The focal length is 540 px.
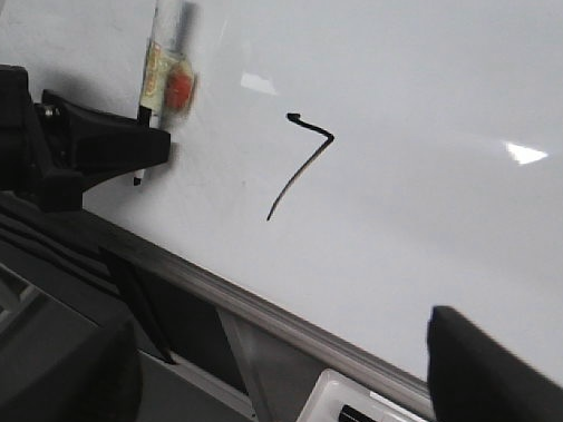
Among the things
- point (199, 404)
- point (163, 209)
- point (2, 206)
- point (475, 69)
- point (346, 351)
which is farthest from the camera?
point (199, 404)

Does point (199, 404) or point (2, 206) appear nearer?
point (2, 206)

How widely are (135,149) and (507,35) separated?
216 millimetres

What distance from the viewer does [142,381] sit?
0.357 feet

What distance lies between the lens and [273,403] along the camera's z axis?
0.640 meters

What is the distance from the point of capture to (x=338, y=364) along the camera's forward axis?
1.069ft

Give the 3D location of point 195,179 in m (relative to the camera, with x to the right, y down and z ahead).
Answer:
(-0.057, -0.021, 0.363)

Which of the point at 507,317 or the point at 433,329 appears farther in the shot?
the point at 507,317

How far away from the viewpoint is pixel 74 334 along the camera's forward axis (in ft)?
4.493

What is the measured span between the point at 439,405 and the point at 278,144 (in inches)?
9.46

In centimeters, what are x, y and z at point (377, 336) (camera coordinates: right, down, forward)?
(5.5, 7.2, 31.6)

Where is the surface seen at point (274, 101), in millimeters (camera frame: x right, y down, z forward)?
(-4, -65, 325)

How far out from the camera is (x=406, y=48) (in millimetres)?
282

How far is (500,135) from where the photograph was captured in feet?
0.875

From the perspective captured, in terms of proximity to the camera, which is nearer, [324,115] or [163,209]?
[324,115]

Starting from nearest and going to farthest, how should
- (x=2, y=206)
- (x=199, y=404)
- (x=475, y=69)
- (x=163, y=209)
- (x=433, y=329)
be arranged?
(x=433, y=329)
(x=475, y=69)
(x=163, y=209)
(x=2, y=206)
(x=199, y=404)

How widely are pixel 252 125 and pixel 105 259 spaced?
0.310 metres

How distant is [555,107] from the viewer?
25.3 centimetres

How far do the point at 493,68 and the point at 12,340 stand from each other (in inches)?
55.59

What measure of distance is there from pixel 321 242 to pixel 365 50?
11.1 cm

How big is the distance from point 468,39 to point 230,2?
0.144m

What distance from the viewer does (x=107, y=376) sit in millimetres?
92

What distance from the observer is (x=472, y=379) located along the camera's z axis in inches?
3.47
